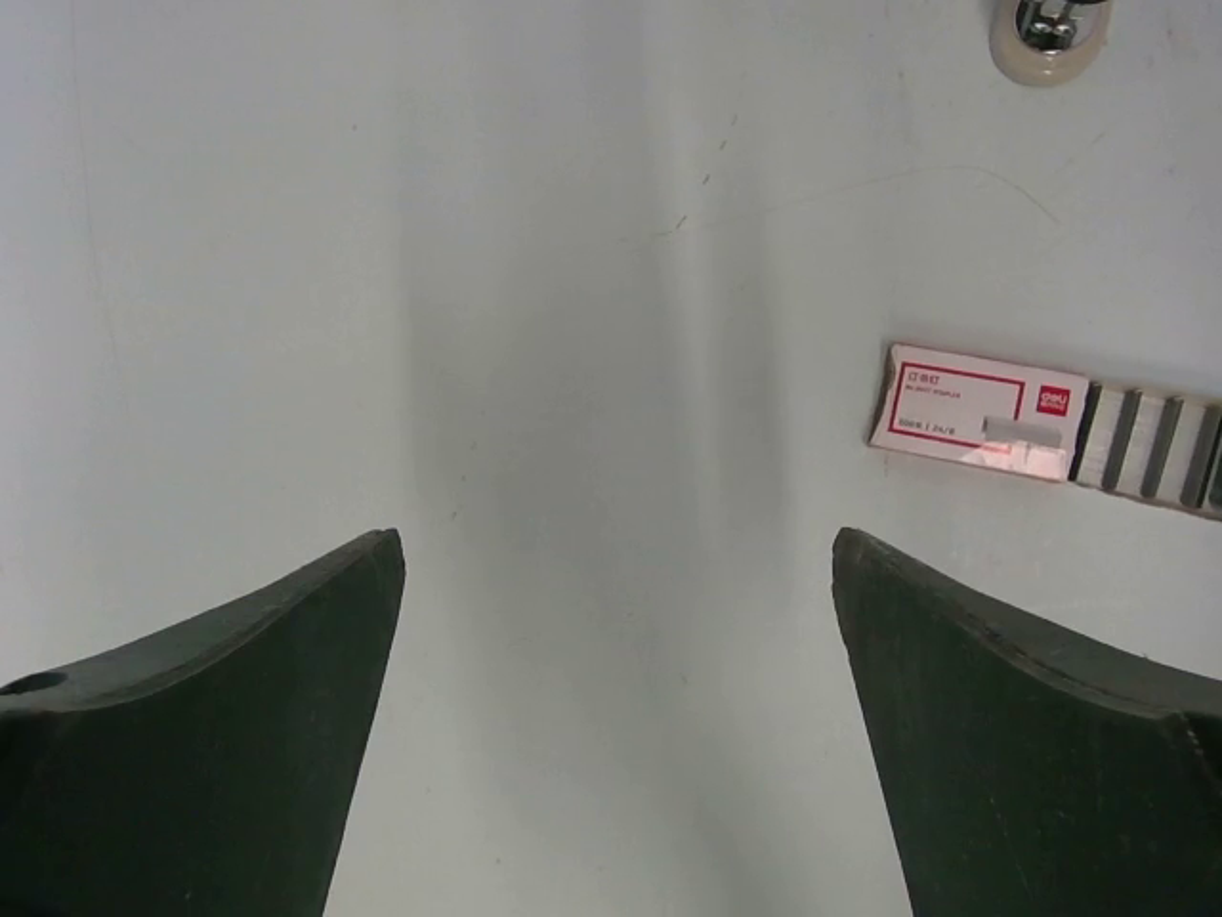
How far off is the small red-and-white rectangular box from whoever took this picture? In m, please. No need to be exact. 0.28 m
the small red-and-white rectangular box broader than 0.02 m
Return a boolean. True
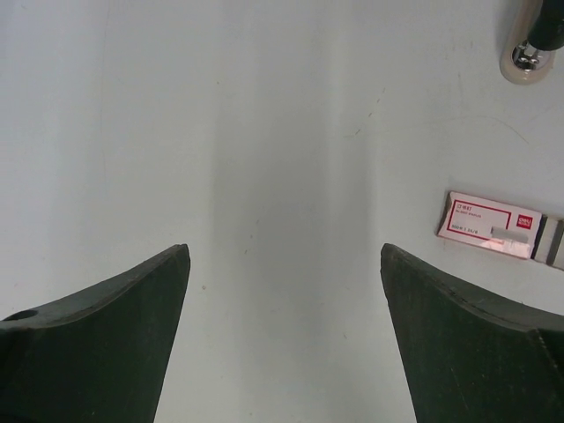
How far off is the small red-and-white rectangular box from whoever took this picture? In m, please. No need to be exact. 0.28 m
